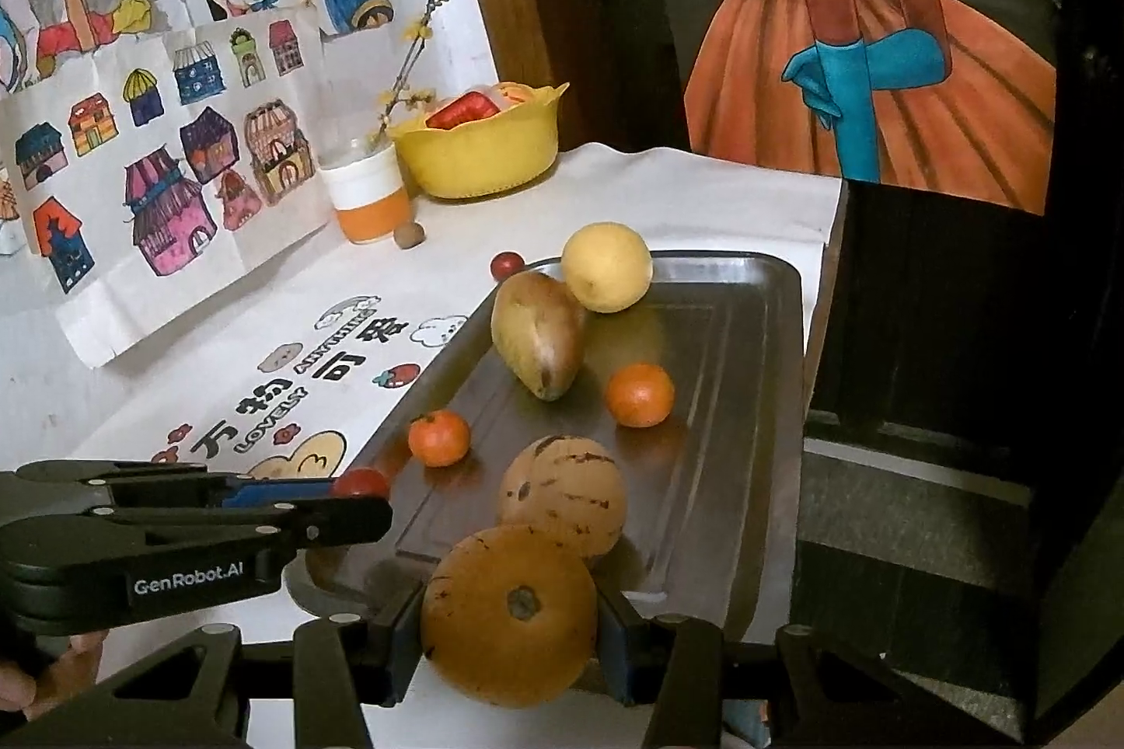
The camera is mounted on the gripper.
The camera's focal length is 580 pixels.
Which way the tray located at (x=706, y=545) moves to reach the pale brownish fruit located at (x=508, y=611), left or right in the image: left.
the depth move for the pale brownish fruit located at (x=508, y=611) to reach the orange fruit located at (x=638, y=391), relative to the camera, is farther
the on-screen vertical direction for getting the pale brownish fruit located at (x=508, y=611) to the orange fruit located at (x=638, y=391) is up
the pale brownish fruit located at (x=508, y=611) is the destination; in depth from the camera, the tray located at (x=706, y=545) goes closer
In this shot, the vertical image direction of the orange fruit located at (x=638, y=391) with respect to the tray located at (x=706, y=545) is up.
